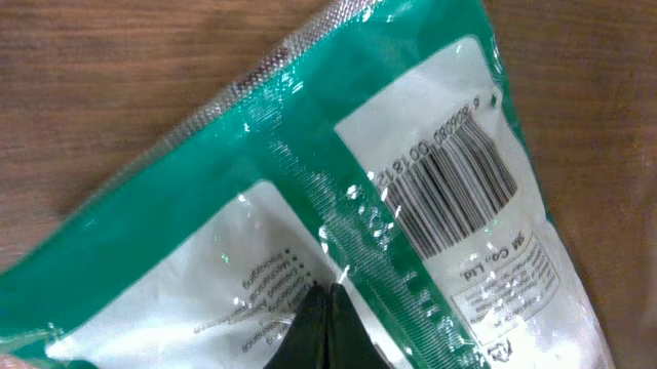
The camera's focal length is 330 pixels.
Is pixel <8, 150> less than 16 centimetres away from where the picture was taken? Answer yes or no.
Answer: Yes
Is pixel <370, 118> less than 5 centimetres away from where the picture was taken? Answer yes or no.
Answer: No
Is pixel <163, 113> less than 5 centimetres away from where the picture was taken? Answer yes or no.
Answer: No
